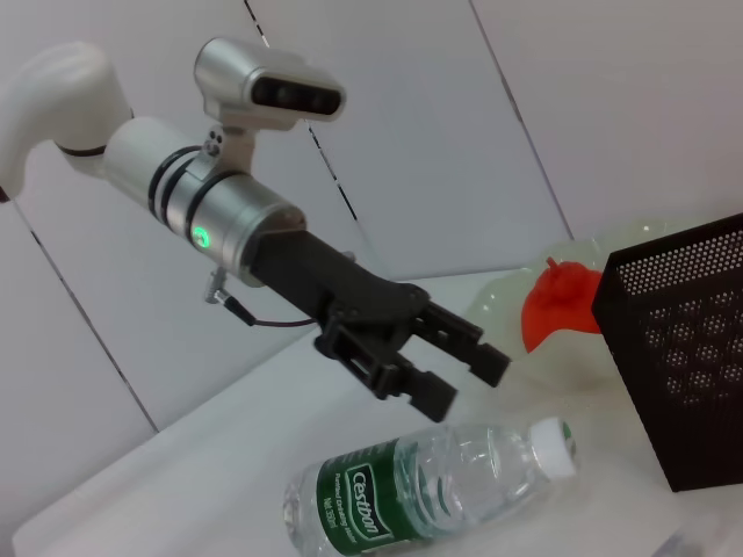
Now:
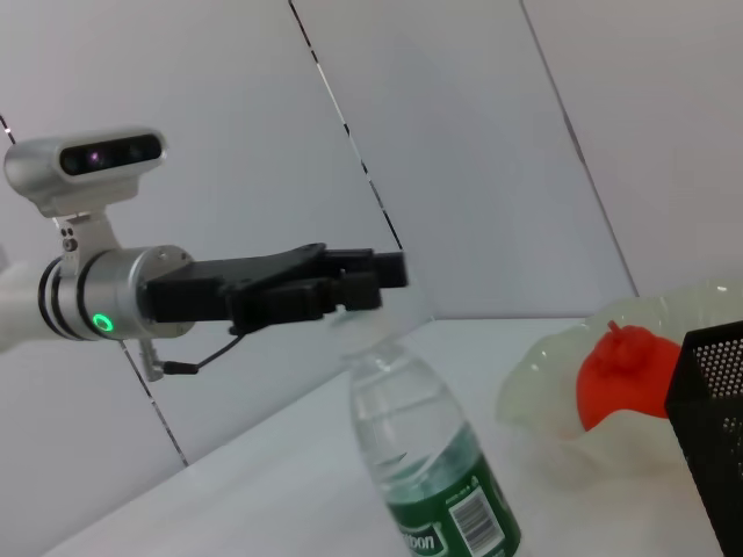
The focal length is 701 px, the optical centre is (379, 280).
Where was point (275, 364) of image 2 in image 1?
[237, 330]
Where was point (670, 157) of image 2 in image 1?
[597, 111]
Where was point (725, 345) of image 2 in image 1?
[643, 261]
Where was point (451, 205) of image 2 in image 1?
[399, 169]
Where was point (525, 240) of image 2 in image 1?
[470, 198]
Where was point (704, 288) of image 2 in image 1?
[631, 228]
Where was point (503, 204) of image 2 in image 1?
[448, 165]
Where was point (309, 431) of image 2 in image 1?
[274, 388]
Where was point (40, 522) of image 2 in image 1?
[14, 492]
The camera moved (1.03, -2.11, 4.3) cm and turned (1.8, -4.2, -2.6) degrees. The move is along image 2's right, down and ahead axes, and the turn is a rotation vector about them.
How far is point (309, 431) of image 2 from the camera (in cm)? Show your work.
Same point in image 1: (274, 388)
Lens distortion: small
Corrected for the turn = (274, 388) rotated by (-1.8, 4.2, 2.6) degrees = (320, 406)
Disparity in y = 406 − 431 = -25 px
Pixels from centre = 406 − 280 = 126 px
Depth = (focal length × move down − pixels from centre × move ahead) / disparity = (701 × (-2.11) − 126 × 4.3) / (-25) = (-1479.11 − 541.8) / (-25) = -2020.91 / (-25) = 80.8 cm
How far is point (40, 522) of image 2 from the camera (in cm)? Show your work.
Same point in image 1: (14, 492)
Lens distortion: small
Corrected for the turn = (14, 492) rotated by (-1.8, 4.2, 2.6) degrees = (65, 493)
Disparity in y = 493 − 522 = -29 px
Pixels from centre = 493 − 280 = 213 px
Depth = (focal length × move down − pixels from centre × move ahead) / disparity = (701 × (-2.11) − 213 × 4.3) / (-29) = (-1479.11 − 915.9) / (-29) = -2395.01 / (-29) = 82.6 cm
